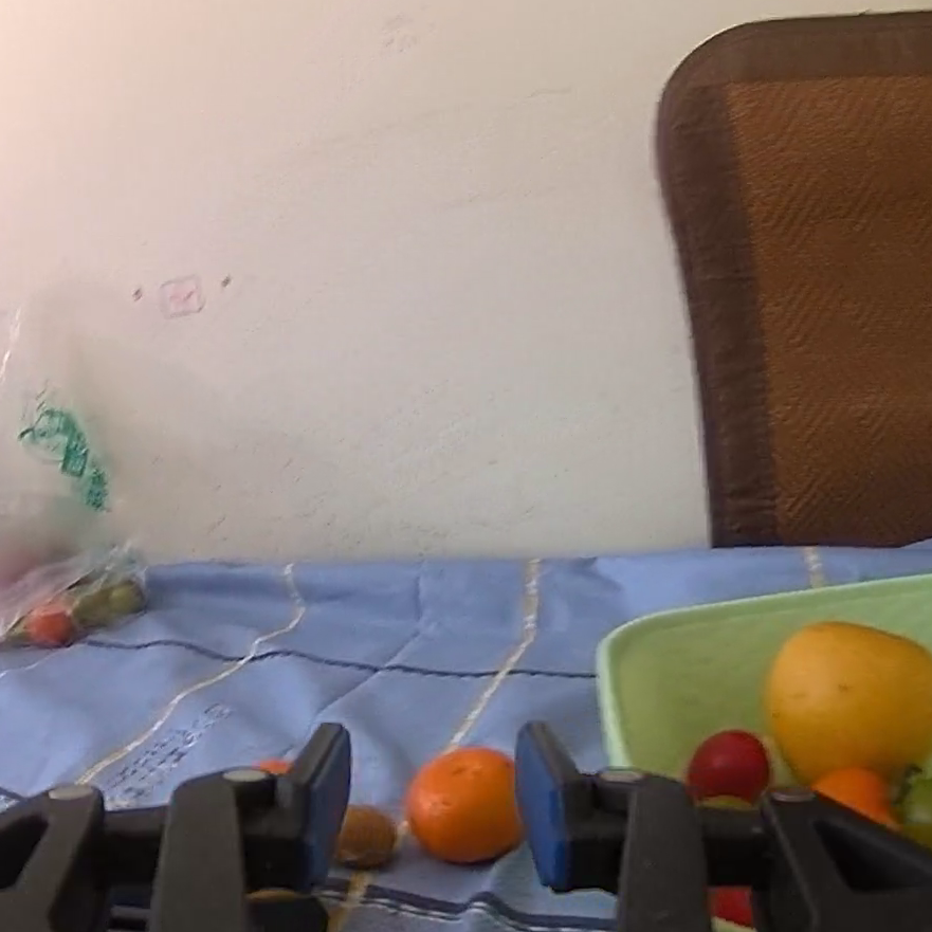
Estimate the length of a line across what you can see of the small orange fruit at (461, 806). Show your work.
Physical size ≈ 3.7 cm
Opposite edges: (454, 751), (469, 863)
Size in pixels = √((469 − 454)² + (863 − 751)²) = 113 px
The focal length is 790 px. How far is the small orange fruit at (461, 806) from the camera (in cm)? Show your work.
Depth = focal length × physical size ÷ size in pixels = 790 × 3.7 ÷ 113 = 25.9 cm
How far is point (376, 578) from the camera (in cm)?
48.0
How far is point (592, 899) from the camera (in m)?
0.218
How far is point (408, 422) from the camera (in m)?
0.467
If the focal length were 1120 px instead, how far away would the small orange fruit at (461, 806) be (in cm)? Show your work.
Depth = focal length × physical size ÷ size in pixels = 1120 × 3.7 ÷ 113 = 36.7 cm
